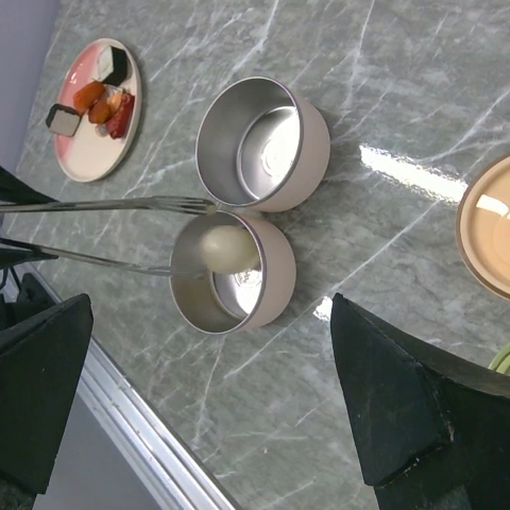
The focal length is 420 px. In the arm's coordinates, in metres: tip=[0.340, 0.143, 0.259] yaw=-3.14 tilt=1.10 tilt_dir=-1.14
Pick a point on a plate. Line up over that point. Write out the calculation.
Plate: at (507, 207)
Spot straight below the gripper: (413, 292)
Error right in the image ≈ 0.068 m
Error up in the image ≈ 0.060 m
Image right, in the arm's axes = (cos(yaw), sin(yaw)) = (cos(-3.14), sin(-3.14)) = (-1.000, -0.002)
Image up, in the arm's axes = (-sin(yaw), cos(yaw)) = (0.002, -1.000)
Move = error right × image right + error up × image up = 0.068 × (-1.000, -0.002) + 0.060 × (0.002, -1.000) = (-0.068, -0.060) m
Goal = tip + move = (0.340, 0.143) + (-0.068, -0.060) = (0.272, 0.083) m
Distance to move = √((-0.068)² + (-0.060)²) = 0.091 m
Lined up before moving (within 0.02 m)? 0.091 ≥ 0.02, so no
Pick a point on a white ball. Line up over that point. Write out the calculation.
White ball: at (228, 249)
Spot straight below the gripper: (413, 292)
Error right in the image ≈ -0.159 m
Error up in the image ≈ 0.040 m
Image right, in the arm's axes = (cos(yaw), sin(yaw)) = (cos(-3.14), sin(-3.14)) = (-1.000, -0.002)
Image up, in the arm's axes = (-sin(yaw), cos(yaw)) = (0.002, -1.000)
Move = error right × image right + error up × image up = -0.159 × (-1.000, -0.002) + 0.040 × (0.002, -1.000) = (0.159, -0.040) m
Goal = tip + move = (0.340, 0.143) + (0.159, -0.040) = (0.499, 0.103) m
Distance to move = √(0.159² + (-0.040)²) = 0.164 m
Lined up before moving (within 0.02 m)? 0.164 ≥ 0.02, so no
